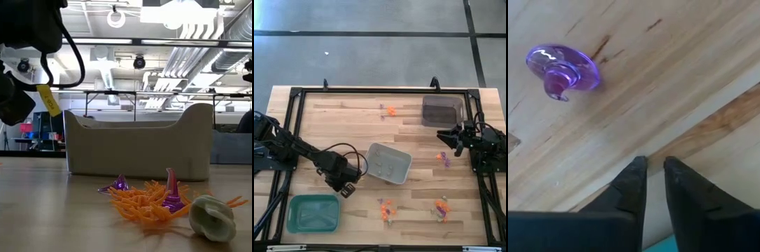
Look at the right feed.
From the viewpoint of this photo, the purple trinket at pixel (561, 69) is 72 millimetres away.
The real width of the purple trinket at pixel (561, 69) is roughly 17 millimetres.
